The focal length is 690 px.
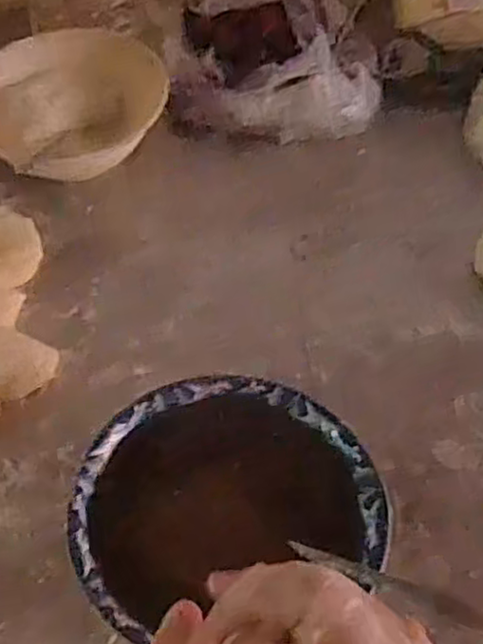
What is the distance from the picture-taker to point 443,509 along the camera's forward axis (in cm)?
43.7

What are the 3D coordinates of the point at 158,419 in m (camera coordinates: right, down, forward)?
(-0.050, 0.059, 0.414)

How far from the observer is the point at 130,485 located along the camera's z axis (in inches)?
15.45

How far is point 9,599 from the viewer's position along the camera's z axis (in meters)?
0.385

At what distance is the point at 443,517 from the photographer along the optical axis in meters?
0.433

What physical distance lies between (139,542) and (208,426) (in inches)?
3.29

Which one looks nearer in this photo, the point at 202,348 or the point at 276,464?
the point at 276,464

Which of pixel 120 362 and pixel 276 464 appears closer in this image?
pixel 276 464

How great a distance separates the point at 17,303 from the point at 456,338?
1.065ft

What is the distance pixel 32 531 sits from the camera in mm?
416

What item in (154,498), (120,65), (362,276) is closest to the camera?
(154,498)

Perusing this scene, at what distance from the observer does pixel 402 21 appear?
0.712 meters

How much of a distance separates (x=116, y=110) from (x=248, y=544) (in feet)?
1.329

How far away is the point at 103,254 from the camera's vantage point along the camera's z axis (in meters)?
0.570

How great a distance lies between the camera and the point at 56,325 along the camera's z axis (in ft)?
1.691

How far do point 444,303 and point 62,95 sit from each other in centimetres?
35.8

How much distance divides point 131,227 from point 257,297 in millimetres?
129

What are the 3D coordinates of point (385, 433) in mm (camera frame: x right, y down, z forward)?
(96, 76, 469)

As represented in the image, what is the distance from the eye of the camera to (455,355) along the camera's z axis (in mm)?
515

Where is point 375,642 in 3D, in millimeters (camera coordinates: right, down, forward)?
(39, 92, 191)

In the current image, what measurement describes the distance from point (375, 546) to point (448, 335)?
0.207 metres

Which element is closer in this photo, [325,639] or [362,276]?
[325,639]

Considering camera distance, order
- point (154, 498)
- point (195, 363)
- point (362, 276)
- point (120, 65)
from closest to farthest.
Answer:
point (154, 498)
point (195, 363)
point (362, 276)
point (120, 65)
